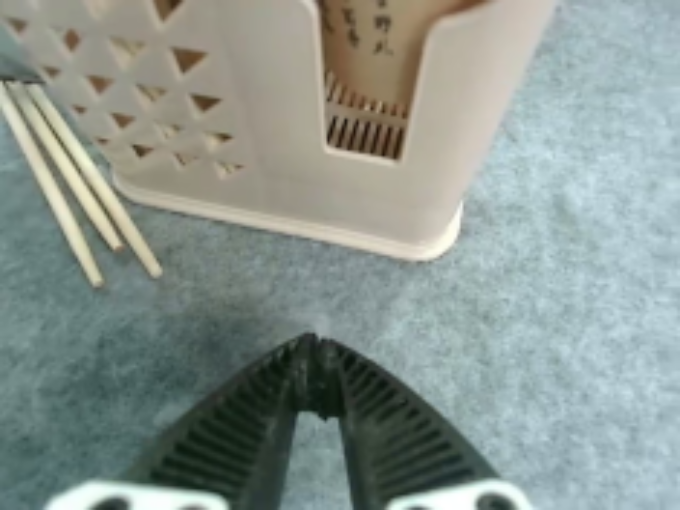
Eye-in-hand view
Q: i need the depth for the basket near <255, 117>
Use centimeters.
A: 13.4
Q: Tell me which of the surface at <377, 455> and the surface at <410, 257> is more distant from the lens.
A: surface at <410, 257>
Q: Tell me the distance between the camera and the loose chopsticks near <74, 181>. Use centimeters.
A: 19.3
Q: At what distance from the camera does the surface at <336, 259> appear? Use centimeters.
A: 18.6
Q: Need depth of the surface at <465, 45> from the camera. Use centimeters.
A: 9.8
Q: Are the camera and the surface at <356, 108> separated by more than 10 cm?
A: Yes.
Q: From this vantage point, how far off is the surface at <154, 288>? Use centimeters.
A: 17.8
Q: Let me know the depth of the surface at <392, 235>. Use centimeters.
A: 18.0
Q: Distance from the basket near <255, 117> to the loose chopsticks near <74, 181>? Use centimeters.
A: 10.4
